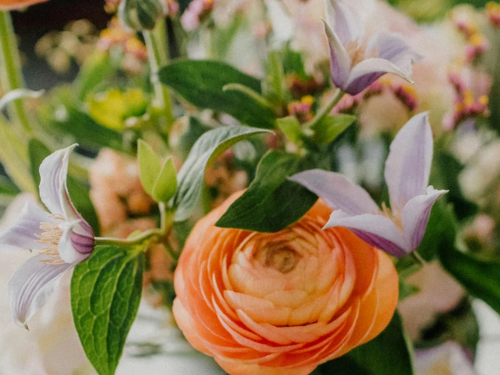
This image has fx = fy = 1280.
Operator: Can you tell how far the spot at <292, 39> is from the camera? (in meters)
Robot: 0.519
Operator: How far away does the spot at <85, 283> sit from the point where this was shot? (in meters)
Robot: 0.440
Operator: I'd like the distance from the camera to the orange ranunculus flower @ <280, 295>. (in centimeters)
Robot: 42.5
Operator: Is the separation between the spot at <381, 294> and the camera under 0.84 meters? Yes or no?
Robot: Yes
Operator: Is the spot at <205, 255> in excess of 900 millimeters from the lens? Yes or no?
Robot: No
